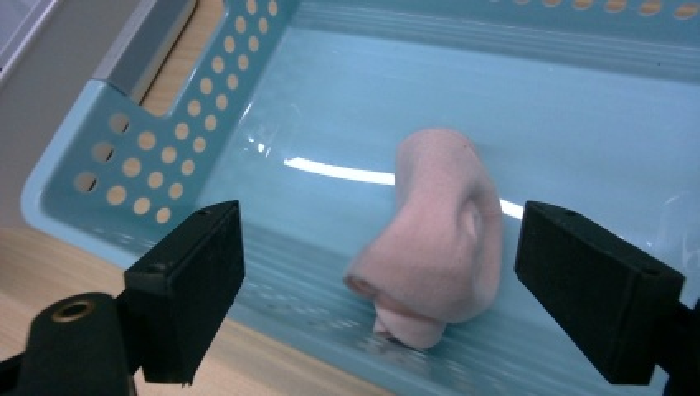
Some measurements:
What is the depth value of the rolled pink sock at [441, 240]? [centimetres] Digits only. 12.7
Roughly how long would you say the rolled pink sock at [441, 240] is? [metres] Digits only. 0.087
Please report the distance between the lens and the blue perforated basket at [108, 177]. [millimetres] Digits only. 165
